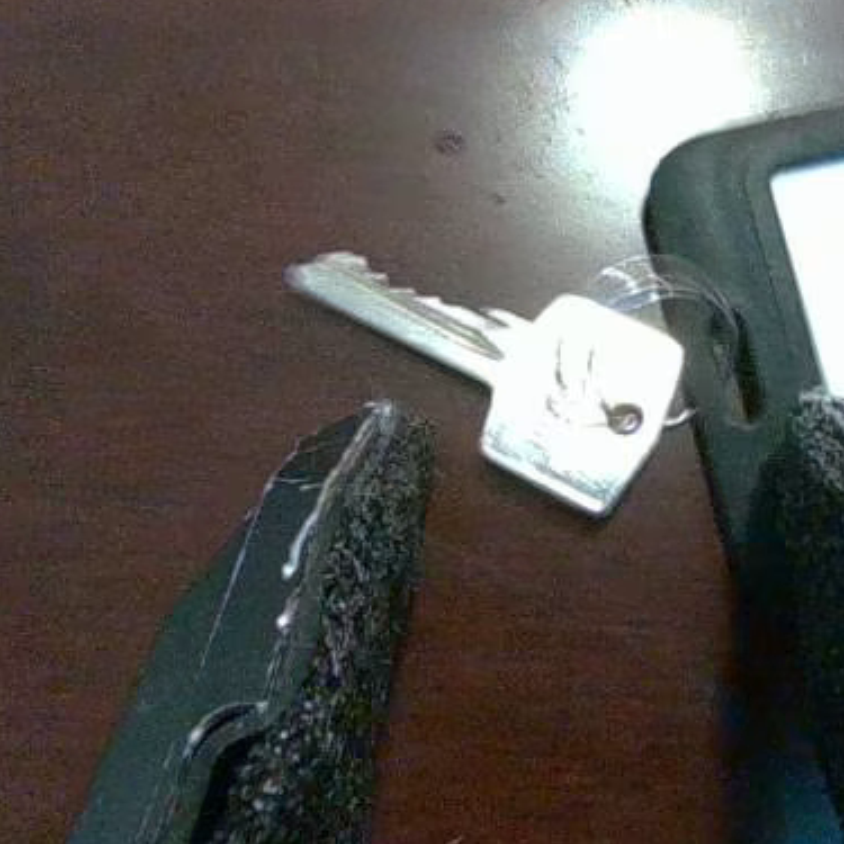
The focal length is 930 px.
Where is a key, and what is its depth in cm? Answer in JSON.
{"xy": [584, 376], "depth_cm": 11.4}
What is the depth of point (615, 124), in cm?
12.7
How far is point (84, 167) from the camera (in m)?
0.13
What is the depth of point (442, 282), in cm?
12.1
